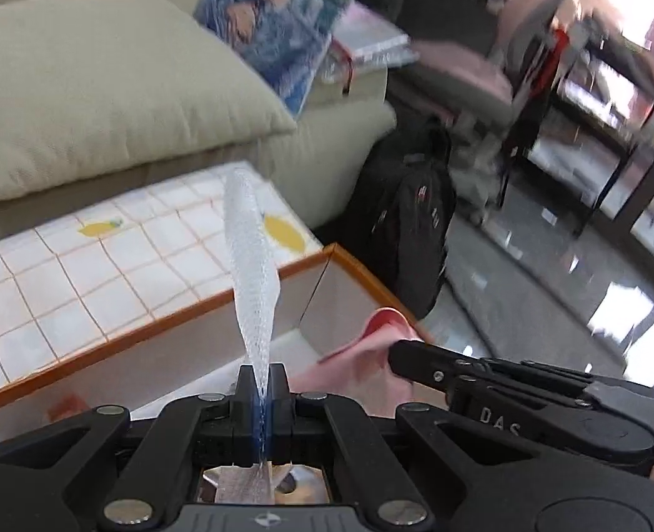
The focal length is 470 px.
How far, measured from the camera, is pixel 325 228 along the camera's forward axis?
101.8 cm

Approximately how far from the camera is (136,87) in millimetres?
491

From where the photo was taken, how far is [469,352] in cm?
110.2

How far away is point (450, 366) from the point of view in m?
0.186

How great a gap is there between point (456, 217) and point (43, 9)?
130.9 centimetres

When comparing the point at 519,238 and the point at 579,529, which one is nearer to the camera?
the point at 579,529

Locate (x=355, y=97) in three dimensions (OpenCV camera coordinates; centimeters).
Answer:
(6.4, -33.8, 90.0)

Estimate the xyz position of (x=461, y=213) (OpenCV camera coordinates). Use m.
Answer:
(0.456, -0.174, 1.523)

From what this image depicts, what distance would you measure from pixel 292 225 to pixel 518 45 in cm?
105.0

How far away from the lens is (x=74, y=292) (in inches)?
15.32

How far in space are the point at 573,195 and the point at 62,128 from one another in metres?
1.829

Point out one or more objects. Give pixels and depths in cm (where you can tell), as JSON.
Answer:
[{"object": "orange-rimmed white box", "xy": [165, 332], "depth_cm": 28.8}, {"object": "clear bubble-wrap sheet", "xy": [251, 264]}, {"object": "checked tablecloth", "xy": [65, 279], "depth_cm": 39.4}, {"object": "black backpack", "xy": [409, 217], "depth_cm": 88.1}, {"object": "pink cloth", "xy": [365, 348]}, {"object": "beige cushion", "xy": [103, 85], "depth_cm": 46.8}]

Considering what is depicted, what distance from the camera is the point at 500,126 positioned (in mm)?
1402

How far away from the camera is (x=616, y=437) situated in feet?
0.413

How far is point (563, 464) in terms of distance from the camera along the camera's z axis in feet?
0.227

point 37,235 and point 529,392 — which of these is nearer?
point 529,392

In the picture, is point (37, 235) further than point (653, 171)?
No

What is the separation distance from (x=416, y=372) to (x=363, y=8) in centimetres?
97.3
